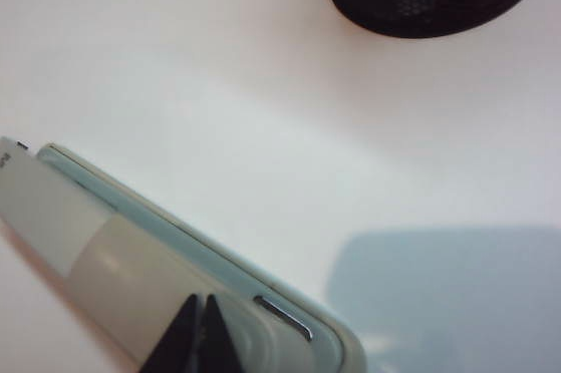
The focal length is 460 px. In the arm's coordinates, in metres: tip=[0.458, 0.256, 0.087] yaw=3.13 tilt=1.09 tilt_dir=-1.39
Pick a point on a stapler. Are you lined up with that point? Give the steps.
Stapler: pixel (150, 268)
Where the gripper would land if it went straight down: (226, 316)
Offset right in the image ≈ -0.021 m
Offset up in the image ≈ 0.012 m
Image right, in the arm's axes = (cos(yaw), sin(yaw)) = (cos(3.13), sin(3.13)) = (-1.000, 0.012)
Image up, in the arm's axes = (-sin(yaw), cos(yaw)) = (-0.012, -1.000)
Move = offset right · image right + offset up · image up = -0.021 · (-1.000, 0.012) + 0.012 · (-0.012, -1.000) = (0.021, -0.012) m
Goal = tip + move = (0.458, 0.256) + (0.021, -0.012) = (0.479, 0.244) m
Distance to move = √(0.021² + (-0.012)²) = 0.024 m
Lined up (within 0.02 m)? 0.024 ≥ 0.02, so no
